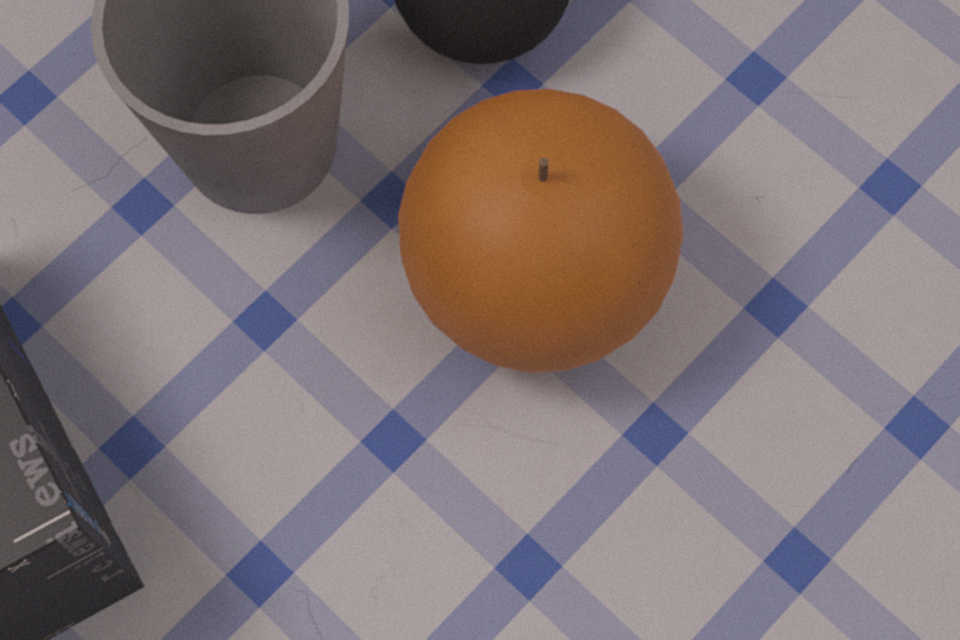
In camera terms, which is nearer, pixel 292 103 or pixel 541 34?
pixel 292 103

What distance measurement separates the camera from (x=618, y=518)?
19.54 inches

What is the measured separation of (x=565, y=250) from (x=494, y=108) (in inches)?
1.89

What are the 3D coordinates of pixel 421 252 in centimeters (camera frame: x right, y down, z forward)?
(-1.6, -1.8, 46.5)

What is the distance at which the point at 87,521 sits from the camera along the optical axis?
17.19 inches

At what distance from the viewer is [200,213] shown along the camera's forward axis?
530mm

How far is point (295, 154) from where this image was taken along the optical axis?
487 millimetres

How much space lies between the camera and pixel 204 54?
1.716ft

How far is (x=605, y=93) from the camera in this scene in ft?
1.777

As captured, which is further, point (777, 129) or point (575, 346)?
point (777, 129)

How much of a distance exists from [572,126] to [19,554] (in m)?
0.180

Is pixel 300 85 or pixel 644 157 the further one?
pixel 300 85

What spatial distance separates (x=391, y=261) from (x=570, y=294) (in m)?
0.089

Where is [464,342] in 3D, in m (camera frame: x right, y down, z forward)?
(-0.004, 0.006, 0.474)

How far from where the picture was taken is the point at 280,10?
0.508 meters

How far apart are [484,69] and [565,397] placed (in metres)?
0.112

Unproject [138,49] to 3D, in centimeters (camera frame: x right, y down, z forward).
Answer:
(-9.8, -7.8, 49.0)

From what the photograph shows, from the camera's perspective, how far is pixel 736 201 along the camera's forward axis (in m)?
0.529

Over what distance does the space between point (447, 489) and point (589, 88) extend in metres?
0.138

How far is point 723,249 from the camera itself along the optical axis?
0.524 meters

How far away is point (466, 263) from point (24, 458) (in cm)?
12.4
